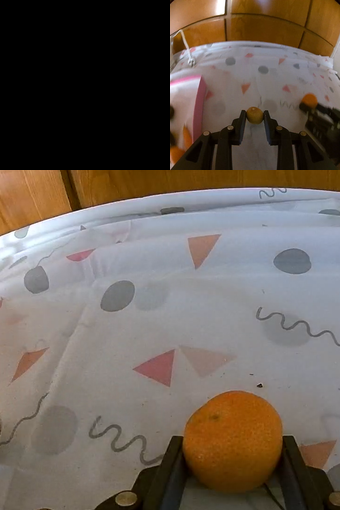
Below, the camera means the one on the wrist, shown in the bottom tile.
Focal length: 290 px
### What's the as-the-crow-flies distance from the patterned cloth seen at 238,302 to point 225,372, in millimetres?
Roughly 59 mm.

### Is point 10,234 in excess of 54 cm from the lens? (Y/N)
N.

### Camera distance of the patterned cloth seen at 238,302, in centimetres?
Depth: 18.7 cm.

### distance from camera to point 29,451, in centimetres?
Around 13.6 cm.

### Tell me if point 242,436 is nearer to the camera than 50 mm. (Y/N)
N.

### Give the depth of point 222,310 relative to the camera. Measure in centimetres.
About 18.5 cm from the camera.

